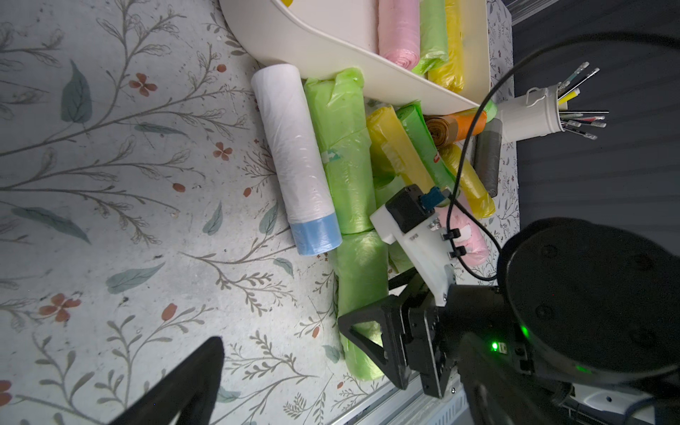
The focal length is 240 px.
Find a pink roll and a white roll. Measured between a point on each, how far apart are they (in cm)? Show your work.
Pink roll: at (400, 34), depth: about 28.1 cm
White roll: at (277, 84), depth: about 18.4 cm
Offset in the image plane: about 15.9 cm
Depth offset = 28.1 - 18.4 = 9.7 cm
Straight-line distance = sqrt(offset in the image plane^2 + depth offset^2) = sqrt(15.9^2 + 9.7^2) = 18.6 cm
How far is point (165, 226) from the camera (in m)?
0.172
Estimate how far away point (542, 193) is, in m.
0.644
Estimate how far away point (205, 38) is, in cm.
19.1
